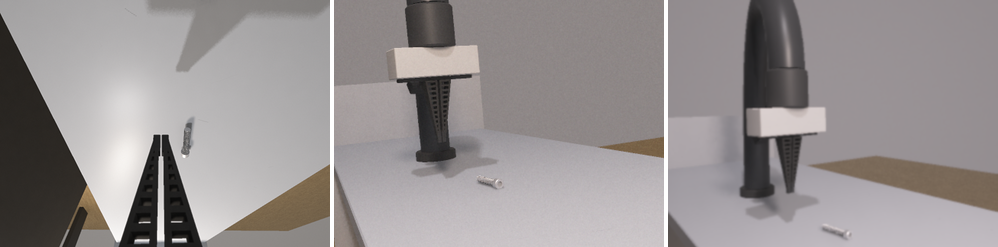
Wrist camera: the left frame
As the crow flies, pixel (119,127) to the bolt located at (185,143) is 4.3 in.
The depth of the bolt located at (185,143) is 8.3 in.
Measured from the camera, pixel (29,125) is 18.9 in away.
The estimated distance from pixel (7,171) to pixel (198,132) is 24.4 in.
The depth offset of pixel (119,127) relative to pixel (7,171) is -8.5 in.
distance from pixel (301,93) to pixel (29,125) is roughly 29.6 in
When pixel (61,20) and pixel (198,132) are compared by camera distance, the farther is pixel (198,132).
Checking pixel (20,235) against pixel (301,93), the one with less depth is pixel (301,93).
